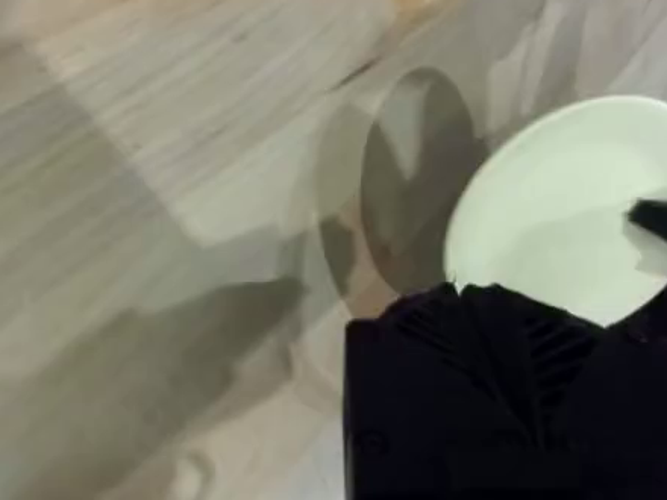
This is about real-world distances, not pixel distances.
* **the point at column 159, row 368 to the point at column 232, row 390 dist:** 36 mm.
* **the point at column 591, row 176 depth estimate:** 218 mm.
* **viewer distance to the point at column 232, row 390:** 216 mm.
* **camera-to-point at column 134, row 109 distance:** 162 mm.
